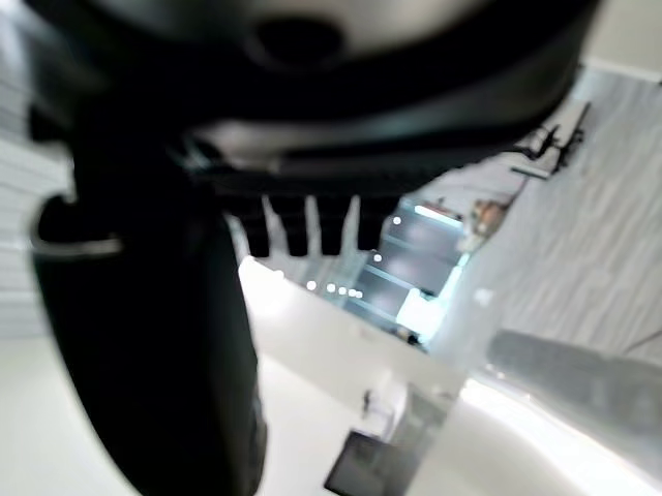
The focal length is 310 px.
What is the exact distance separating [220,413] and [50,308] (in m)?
0.035

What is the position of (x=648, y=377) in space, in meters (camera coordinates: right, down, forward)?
(0.313, 0.116, 0.301)

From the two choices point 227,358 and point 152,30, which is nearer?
point 152,30

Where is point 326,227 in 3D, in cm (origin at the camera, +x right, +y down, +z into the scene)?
(-0.1, -1.6, 15.4)

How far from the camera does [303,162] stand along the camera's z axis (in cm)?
6.0

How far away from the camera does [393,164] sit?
61 millimetres

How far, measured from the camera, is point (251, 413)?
2.89 inches

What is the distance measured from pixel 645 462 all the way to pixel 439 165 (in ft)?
1.131

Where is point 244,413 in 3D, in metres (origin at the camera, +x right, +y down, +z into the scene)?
(-0.019, 0.034, 0.069)

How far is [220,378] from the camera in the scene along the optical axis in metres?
0.061

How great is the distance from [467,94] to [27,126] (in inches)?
2.84

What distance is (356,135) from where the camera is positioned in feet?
0.174

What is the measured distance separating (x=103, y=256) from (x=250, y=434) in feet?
0.164

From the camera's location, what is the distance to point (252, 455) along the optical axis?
75 mm

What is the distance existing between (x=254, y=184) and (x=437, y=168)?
0.039m

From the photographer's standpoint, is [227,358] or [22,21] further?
[227,358]

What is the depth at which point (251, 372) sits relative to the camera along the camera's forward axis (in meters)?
0.073

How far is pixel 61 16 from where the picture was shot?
0.038 m

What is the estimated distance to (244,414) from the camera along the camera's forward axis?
2.73 inches
